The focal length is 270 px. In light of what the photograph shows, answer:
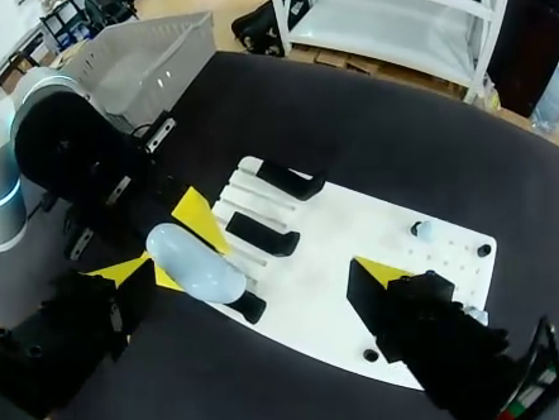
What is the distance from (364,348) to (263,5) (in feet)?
6.93

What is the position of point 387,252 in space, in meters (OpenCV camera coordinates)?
(0.099, 0.041, 0.231)

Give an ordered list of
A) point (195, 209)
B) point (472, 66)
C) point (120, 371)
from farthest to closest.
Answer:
1. point (472, 66)
2. point (120, 371)
3. point (195, 209)

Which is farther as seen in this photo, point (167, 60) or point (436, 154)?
point (167, 60)

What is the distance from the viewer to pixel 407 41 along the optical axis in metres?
1.18

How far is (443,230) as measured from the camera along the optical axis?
0.23 meters

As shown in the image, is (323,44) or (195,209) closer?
(195,209)

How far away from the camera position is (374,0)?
126.6 cm

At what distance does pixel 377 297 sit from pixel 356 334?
0.15m

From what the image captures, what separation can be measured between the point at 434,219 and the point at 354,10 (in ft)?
5.78

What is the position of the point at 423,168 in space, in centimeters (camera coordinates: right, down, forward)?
(15.7, -3.9, 26.0)

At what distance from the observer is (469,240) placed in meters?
0.22

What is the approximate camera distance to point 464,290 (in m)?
0.20

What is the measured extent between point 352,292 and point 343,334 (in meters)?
0.13

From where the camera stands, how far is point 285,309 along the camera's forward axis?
0.744 ft

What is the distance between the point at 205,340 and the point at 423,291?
0.22m

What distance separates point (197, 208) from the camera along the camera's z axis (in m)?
0.15

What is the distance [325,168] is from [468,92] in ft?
4.53

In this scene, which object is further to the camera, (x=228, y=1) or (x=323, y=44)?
(x=228, y=1)

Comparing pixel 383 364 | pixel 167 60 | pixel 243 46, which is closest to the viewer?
pixel 383 364

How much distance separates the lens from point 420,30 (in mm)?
1204

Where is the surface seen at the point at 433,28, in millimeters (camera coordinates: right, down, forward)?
(1021, -1092, 1200)

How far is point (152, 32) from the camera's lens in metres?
0.40
